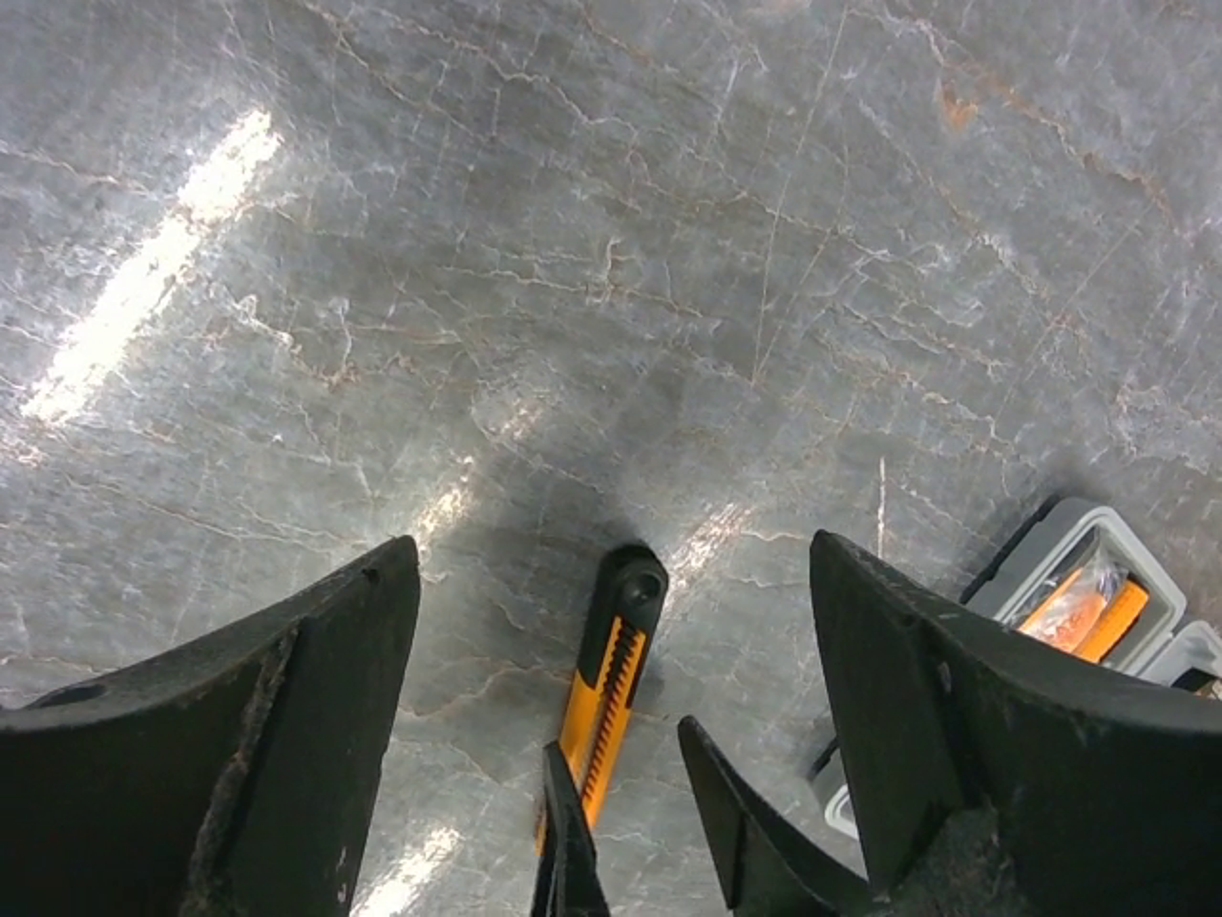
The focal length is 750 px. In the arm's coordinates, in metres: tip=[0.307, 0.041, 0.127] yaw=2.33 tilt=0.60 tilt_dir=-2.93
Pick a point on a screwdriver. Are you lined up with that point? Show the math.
Screwdriver: at (631, 587)
Going straight down, the gripper lands at: (500, 403)
Gap right in the image ≈ 0.041 m
Gap up in the image ≈ -0.071 m
Image right, in the arm's axes = (cos(yaw), sin(yaw)) = (cos(2.33), sin(2.33)) = (-0.688, 0.725)
Image up, in the arm's axes = (-sin(yaw), cos(yaw)) = (-0.725, -0.688)
Move = gap right × image right + gap up × image up = 0.041 × (-0.688, 0.725) + (-0.071) × (-0.725, -0.688) = (0.023, 0.079) m
Goal = tip + move = (0.307, 0.041) + (0.023, 0.079) = (0.330, 0.120) m
Distance to move = √(0.023² + 0.079²) = 0.082 m
Lined up (within 0.02 m)? 0.082 ≥ 0.02, so no
